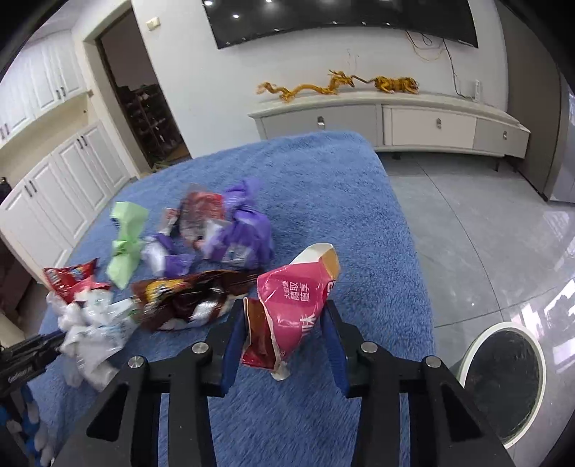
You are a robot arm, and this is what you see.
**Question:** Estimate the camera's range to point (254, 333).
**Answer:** About 10.4 centimetres from the camera.

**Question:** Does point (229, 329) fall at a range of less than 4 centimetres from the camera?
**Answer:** No

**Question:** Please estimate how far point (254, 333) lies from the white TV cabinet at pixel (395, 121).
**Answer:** Roughly 114.8 centimetres in a straight line.

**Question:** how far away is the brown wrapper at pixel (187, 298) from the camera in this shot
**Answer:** The brown wrapper at pixel (187, 298) sits about 14.6 centimetres away.

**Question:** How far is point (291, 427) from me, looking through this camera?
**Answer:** Its depth is about 9.7 centimetres.

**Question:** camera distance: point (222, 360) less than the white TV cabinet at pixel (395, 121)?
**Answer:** Yes

